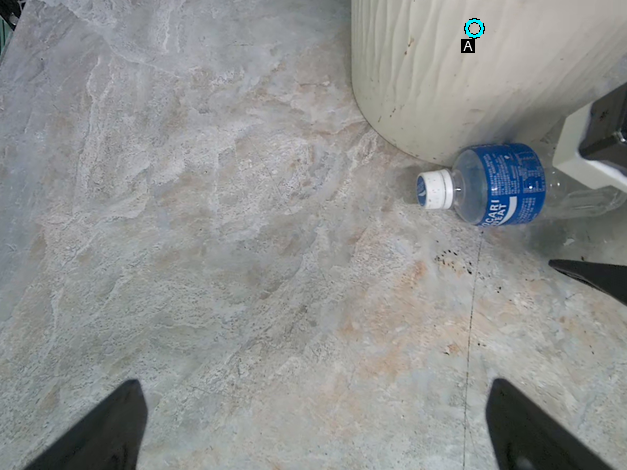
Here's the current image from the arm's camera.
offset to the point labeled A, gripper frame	right by 100 mm, up by 72 mm, forward by 174 mm
